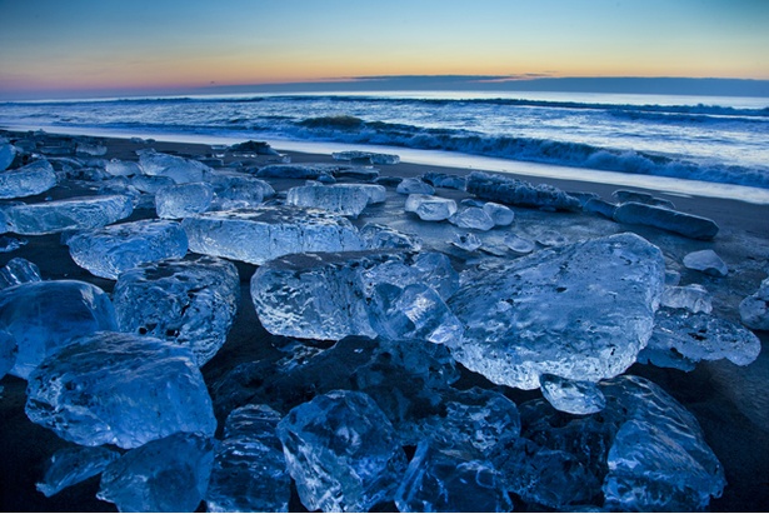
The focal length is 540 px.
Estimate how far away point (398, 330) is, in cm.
134.7
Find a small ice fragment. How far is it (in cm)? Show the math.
Pixel: (126, 246)
Endpoints: (70, 254), (185, 236)
Size in pixels = sqrt((185 - 70)**2 + (254 - 236)**2) = 116 px
Physical size ~ 38.6 cm
Distance from the camera = focal length * physical size / size in pixels = 540 * 38.6 / 116 = 179.7 cm
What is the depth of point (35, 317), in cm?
124.5
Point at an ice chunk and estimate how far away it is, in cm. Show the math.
Pixel: (560, 312)
Endpoints: (450, 344), (663, 282)
Size in pixels = sqrt((663 - 450)**2 + (344 - 282)**2) = 222 px
Physical size ~ 54.5 cm
Distance from the camera = focal length * physical size / size in pixels = 540 * 54.5 / 222 = 132.6 cm
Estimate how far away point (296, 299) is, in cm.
140.4
